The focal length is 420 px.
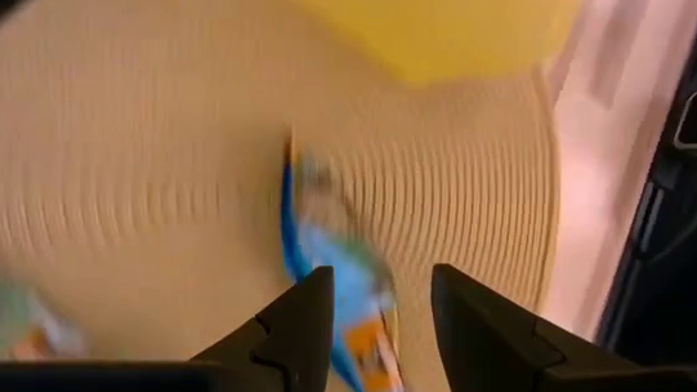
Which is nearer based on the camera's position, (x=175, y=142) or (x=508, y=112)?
(x=175, y=142)

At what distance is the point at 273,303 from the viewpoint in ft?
0.263

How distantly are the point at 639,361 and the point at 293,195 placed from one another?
0.268 m

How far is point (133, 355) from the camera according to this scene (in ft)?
0.509

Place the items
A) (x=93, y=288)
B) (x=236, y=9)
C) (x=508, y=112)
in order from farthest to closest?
(x=508, y=112) > (x=236, y=9) > (x=93, y=288)

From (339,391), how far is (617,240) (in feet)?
0.677

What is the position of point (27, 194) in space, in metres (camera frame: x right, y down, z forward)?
(-0.110, -0.001, 0.142)

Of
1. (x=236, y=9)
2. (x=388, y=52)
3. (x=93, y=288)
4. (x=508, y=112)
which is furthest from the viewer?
(x=508, y=112)

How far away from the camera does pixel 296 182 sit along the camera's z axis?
0.180 meters

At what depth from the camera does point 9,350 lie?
140 millimetres

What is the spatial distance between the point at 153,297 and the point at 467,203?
0.153m

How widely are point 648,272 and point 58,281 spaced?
335 mm

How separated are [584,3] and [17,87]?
11.32 inches

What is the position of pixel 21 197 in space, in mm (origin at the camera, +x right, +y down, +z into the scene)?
(-112, 1, 141)

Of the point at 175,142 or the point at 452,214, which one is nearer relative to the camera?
the point at 175,142

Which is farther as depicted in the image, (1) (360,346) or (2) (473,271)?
(2) (473,271)

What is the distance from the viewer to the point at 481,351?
0.247 feet

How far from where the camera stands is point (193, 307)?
0.164 meters

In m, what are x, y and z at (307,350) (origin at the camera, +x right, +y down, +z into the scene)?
(-0.007, 0.026, 0.068)

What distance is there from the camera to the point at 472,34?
0.216 metres

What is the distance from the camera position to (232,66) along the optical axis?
0.556ft

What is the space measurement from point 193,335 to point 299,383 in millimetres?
117

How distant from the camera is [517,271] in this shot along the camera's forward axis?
0.232 meters
